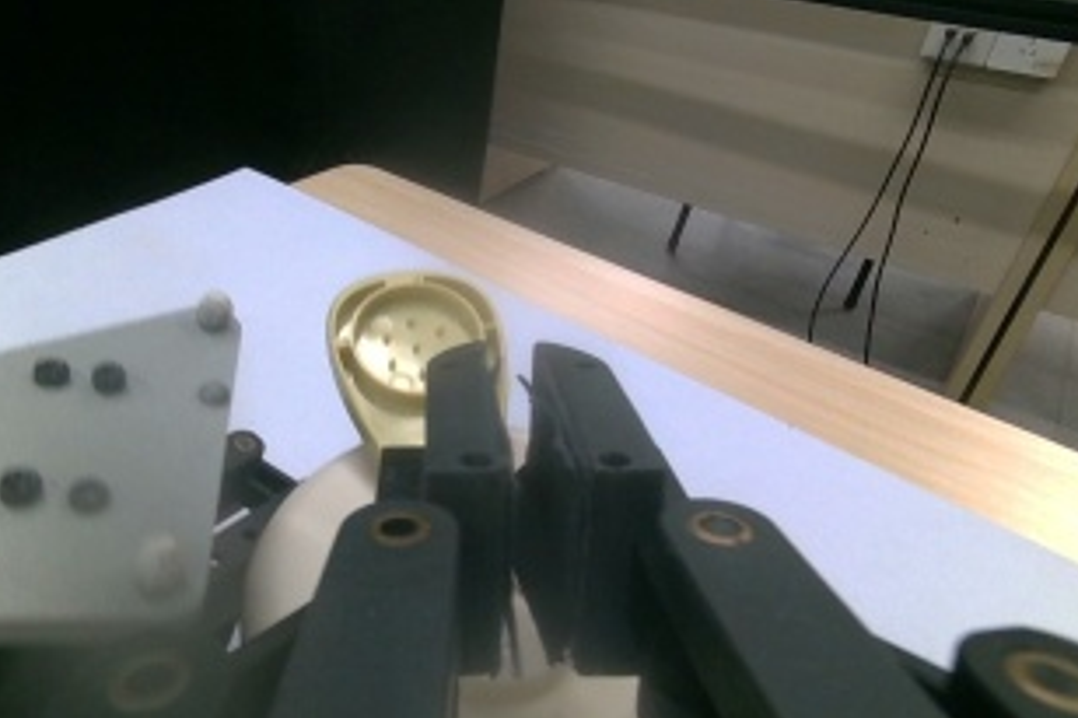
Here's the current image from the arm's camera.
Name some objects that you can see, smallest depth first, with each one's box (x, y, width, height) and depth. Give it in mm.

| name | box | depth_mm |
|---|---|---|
| white power outlet | [987, 35, 84, 42] | 1070 |
| white power outlet | [920, 25, 78, 42] | 1108 |

